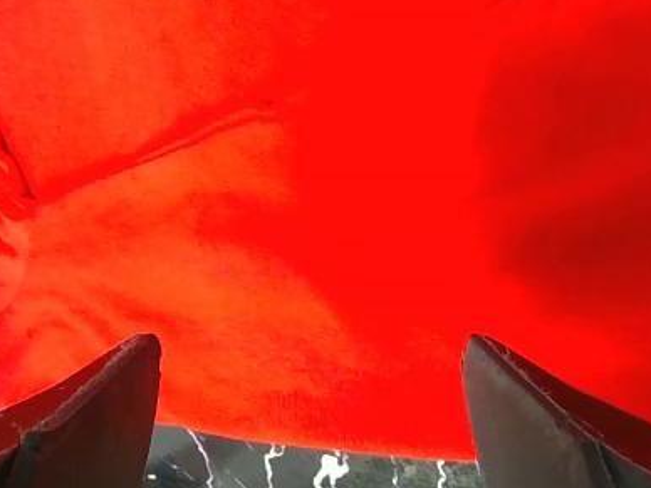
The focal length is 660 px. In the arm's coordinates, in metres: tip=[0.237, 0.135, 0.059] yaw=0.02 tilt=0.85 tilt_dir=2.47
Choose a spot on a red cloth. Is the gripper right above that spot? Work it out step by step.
Red cloth: at (312, 121)
Where the gripper would land: (420, 290)
Offset right in the image ≈ -0.036 m
Offset up in the image ≈ 0.043 m
Image right, in the arm's axes = (cos(yaw), sin(yaw)) = (cos(0.02), sin(0.02)) = (1.000, 0.020)
Image up, in the arm's axes = (-sin(yaw), cos(yaw)) = (-0.020, 1.000)
Move = offset right × image right + offset up × image up = -0.036 × (1.000, 0.020) + 0.043 × (-0.020, 1.000) = (-0.037, 0.042) m
New position = tip + move = (0.237, 0.135) + (-0.037, 0.042) = (0.200, 0.177) m
Distance to move = √((-0.037)² + 0.042²) = 0.056 m
Lined up (within 0.02 m)? 0.056 ≥ 0.02, so no
